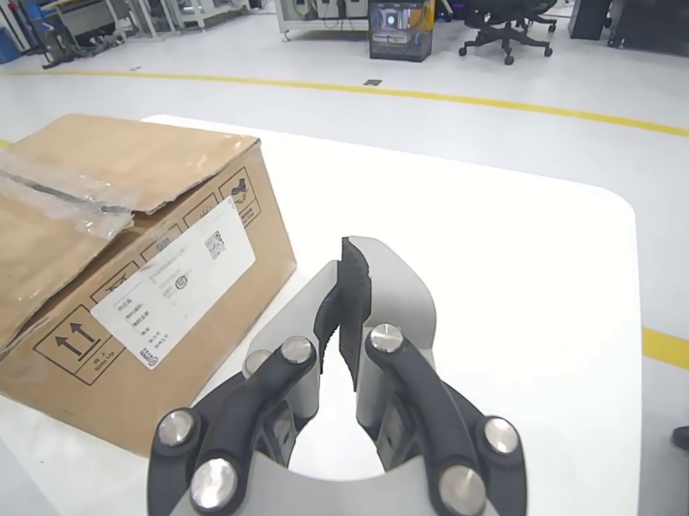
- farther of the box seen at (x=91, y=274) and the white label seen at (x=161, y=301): white label
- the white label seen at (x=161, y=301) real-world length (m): 0.126
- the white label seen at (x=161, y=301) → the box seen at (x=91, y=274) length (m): 0.052
